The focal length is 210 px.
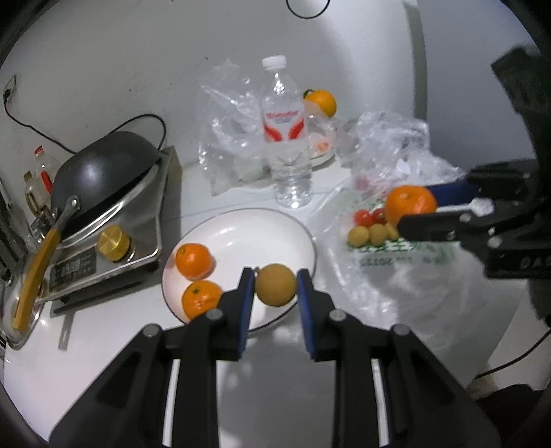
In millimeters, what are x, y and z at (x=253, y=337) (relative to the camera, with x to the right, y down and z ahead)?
(-19, 109, 178)

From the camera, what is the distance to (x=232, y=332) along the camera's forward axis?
0.232ft

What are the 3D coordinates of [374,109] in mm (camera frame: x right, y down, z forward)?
(383, -429, 651)

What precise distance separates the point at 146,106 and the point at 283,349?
62.3cm

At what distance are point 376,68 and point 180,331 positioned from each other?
0.879 meters

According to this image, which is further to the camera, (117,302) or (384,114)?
(384,114)

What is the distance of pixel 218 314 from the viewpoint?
7.6 cm

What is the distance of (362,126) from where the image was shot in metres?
0.286

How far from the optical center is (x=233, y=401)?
0.422 feet

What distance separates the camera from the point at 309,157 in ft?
0.971

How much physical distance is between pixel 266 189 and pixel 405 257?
26.2 centimetres

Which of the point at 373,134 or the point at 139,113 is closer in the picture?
the point at 373,134

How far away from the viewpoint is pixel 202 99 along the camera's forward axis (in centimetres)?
32.6

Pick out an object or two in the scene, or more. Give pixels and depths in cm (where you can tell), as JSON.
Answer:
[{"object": "water bottle", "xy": [288, 138]}, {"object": "small tan round fruit", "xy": [276, 283], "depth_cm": 10.8}, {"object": "cooker", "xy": [146, 221], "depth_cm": 22.6}, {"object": "white plate", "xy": [248, 234], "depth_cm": 27.9}]

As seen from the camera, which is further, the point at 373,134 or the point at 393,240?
the point at 373,134

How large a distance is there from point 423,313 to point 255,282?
176mm

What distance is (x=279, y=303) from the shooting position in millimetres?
108

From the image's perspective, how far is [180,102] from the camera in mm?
468
